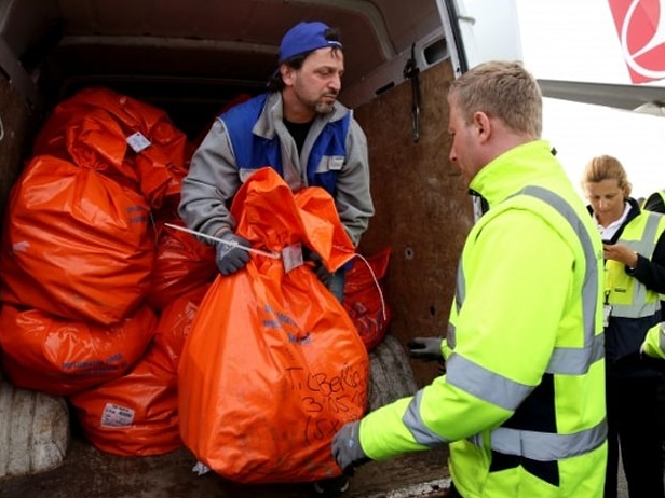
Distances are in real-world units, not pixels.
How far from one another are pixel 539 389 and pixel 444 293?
1.27 metres

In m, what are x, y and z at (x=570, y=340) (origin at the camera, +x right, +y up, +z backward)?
(0.48, -0.18, -1.16)

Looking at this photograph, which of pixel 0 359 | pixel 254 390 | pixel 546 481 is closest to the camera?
pixel 546 481

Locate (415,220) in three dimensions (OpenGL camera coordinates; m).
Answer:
(0.38, 0.13, -2.65)

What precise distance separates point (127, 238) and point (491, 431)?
1.64 metres

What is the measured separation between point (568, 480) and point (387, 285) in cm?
179

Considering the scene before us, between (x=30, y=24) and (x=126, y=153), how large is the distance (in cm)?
69

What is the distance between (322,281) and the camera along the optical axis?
89.5 inches

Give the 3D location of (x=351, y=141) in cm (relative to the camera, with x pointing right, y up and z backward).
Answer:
(8, 45, -241)

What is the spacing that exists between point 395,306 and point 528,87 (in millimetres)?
1729

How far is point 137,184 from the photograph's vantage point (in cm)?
262

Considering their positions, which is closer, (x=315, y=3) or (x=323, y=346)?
(x=323, y=346)

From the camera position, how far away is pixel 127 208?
2362 mm

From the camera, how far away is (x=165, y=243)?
2.64m

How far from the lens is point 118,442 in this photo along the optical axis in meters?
2.23

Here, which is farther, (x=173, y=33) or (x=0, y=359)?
(x=173, y=33)

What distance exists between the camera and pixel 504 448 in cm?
117

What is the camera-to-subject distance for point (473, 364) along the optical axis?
1.06 m

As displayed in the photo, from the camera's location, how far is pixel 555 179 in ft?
3.97

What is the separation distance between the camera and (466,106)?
1.26m

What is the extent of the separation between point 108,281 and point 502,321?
1627 millimetres

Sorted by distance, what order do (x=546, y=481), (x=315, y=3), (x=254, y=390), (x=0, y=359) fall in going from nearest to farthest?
(x=546, y=481), (x=254, y=390), (x=0, y=359), (x=315, y=3)
